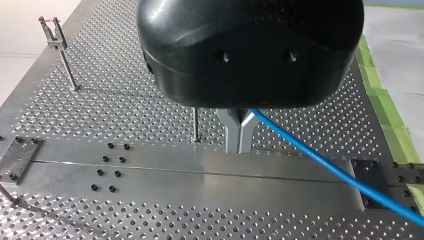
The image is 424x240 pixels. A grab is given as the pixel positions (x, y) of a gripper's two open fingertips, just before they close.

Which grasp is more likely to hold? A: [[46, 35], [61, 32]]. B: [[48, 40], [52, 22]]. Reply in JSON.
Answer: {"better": "B", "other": "too_narrow"}

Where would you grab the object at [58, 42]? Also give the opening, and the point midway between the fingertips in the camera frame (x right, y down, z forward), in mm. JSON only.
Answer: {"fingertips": [[36, 34], [69, 29]], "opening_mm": 58, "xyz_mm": [-303, -178, 574]}

